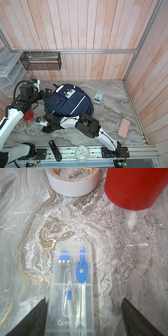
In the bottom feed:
Camera-to-spot at pixel 52,254 range in inches?
Answer: about 4.8 inches
Does the spot at pixel 77,188 appear deeper in the image than the spot at pixel 1,328? Write 1 for yes and 0 for no.
Answer: 1
Which of the spot at pixel 15,312 and the spot at pixel 135,320 is the camera farther from?
Answer: the spot at pixel 15,312
